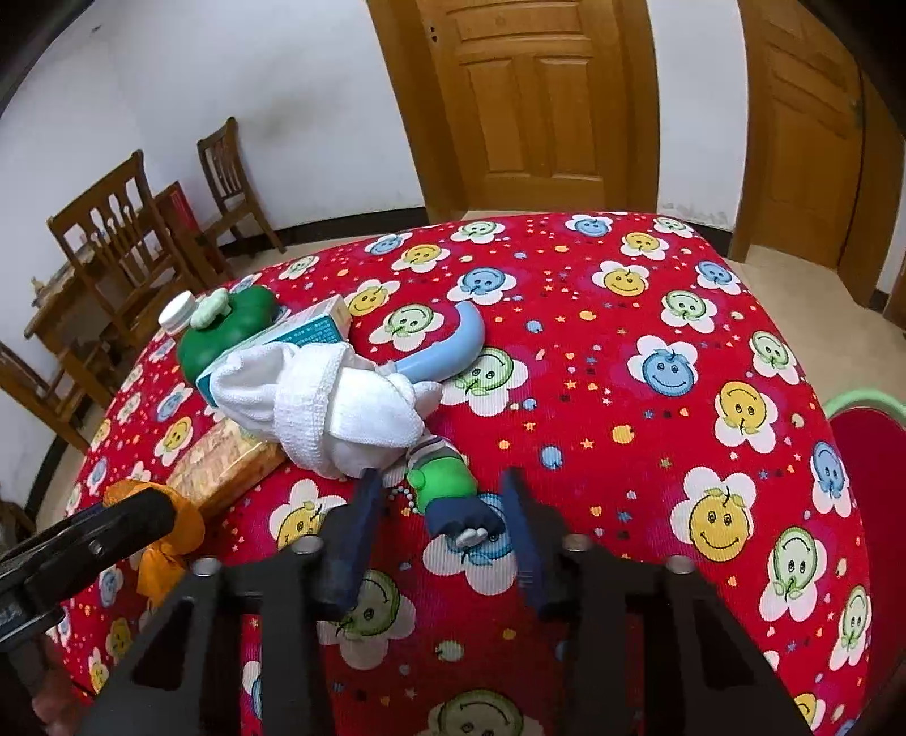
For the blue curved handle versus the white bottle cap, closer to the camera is the blue curved handle.
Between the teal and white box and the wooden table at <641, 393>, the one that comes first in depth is the wooden table.
